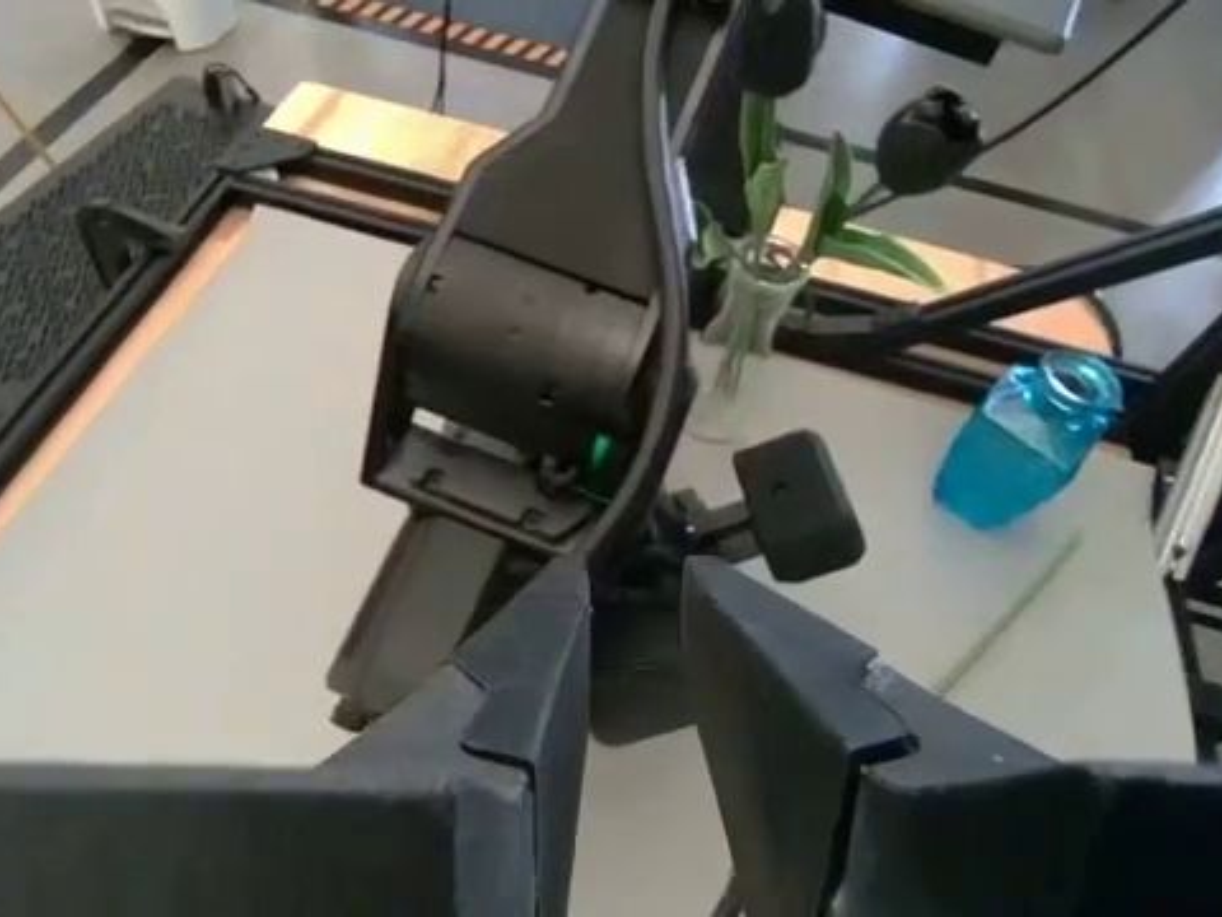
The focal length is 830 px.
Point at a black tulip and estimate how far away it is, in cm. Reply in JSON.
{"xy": [930, 143], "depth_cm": 28.8}
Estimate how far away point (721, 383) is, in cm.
58.3
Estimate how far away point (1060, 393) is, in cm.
47.5
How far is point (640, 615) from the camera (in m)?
0.30
